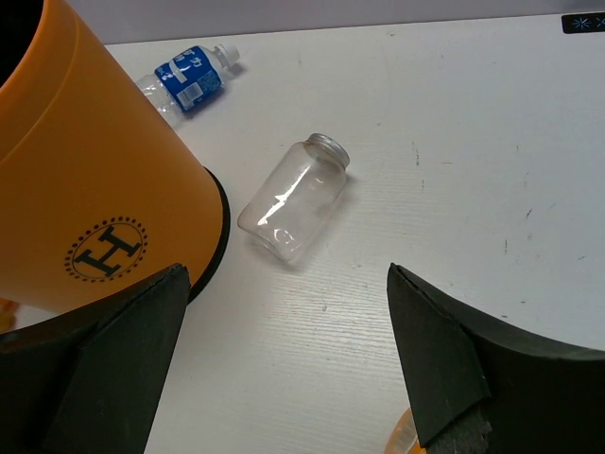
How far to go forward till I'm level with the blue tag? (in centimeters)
38.6 cm.

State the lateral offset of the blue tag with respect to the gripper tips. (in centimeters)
14.9 cm to the left.

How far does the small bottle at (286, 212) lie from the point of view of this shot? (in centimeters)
38.7 cm.

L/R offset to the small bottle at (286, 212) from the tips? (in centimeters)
1.1 cm to the left.

